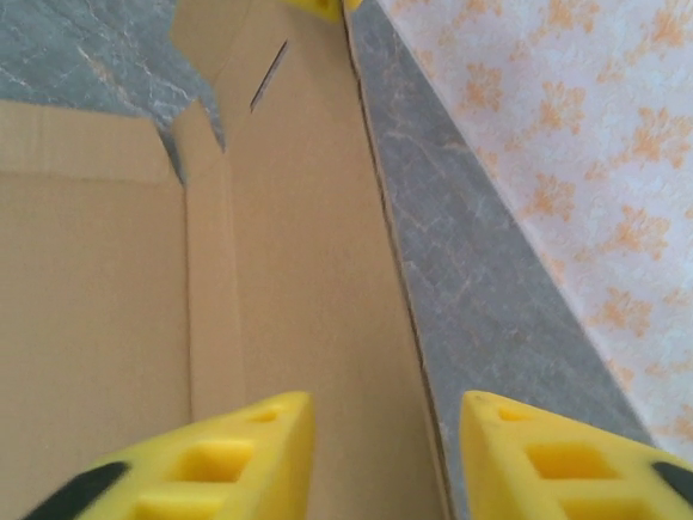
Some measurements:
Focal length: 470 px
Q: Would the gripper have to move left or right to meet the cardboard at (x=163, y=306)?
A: left
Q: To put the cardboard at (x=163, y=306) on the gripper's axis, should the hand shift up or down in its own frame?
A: down
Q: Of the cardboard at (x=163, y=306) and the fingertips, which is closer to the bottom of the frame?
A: the fingertips
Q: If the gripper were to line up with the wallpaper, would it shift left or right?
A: right
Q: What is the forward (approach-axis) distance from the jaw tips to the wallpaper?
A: 372 mm
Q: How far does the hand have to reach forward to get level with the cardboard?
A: 187 mm
